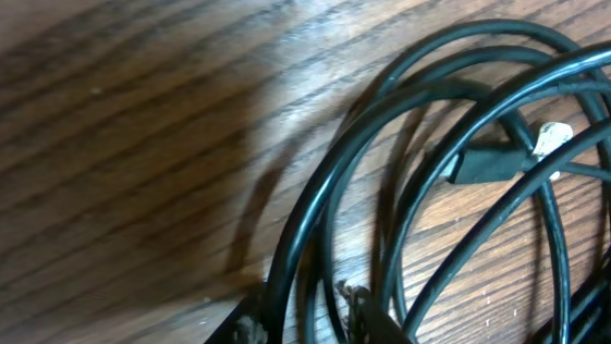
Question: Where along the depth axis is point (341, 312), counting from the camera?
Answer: ~109 millimeters

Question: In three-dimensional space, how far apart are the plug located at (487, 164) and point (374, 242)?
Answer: ~39 millimeters

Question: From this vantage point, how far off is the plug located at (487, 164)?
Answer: ~97 millimeters

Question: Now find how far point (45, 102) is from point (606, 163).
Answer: ~164 millimeters

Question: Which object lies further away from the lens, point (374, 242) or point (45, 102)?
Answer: Point (374, 242)

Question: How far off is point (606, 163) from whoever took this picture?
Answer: ~118 millimeters

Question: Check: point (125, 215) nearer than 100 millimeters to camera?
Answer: Yes

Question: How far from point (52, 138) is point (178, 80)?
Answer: ~29 millimeters

